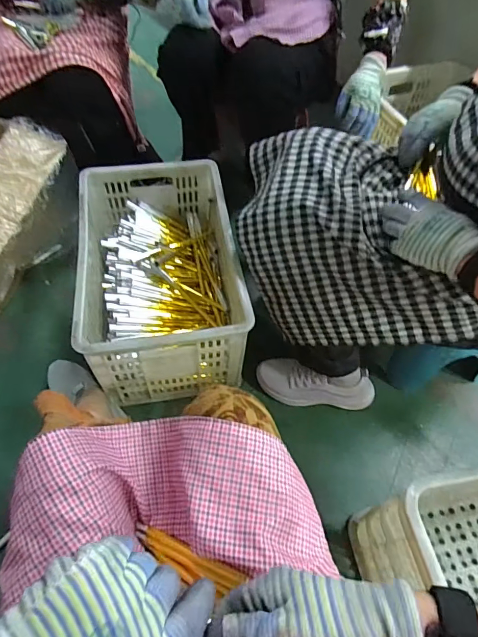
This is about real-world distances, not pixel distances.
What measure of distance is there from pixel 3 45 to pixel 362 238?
892 millimetres

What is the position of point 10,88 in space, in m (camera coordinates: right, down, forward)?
(-0.512, -0.517, 0.874)

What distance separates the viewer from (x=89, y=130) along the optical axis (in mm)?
1039

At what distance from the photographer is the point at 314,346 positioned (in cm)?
78.3

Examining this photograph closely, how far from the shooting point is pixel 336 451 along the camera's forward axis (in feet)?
2.853

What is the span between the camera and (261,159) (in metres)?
0.764

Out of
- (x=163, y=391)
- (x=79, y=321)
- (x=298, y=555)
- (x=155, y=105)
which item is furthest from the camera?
(x=155, y=105)

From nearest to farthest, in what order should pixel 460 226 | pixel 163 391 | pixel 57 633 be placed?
1. pixel 57 633
2. pixel 460 226
3. pixel 163 391

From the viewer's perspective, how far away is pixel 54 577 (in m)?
0.241

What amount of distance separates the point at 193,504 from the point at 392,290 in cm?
45.0

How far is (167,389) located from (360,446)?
1.385 feet

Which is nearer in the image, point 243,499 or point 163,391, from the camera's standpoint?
point 243,499

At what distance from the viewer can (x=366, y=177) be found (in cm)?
69.1

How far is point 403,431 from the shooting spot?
2.829 ft

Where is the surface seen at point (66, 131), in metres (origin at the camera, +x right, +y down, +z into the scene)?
(-0.454, -0.493, 1.032)

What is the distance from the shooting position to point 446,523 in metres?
0.767

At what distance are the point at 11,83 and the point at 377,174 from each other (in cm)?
81.5

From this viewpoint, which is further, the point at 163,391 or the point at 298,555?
the point at 163,391

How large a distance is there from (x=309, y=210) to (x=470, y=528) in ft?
2.136

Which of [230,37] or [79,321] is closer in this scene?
[79,321]

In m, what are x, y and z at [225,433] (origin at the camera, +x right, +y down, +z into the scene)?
(-0.015, 0.126, 0.441)

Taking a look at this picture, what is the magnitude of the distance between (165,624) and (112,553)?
2.07 inches

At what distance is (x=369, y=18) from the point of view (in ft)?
2.884
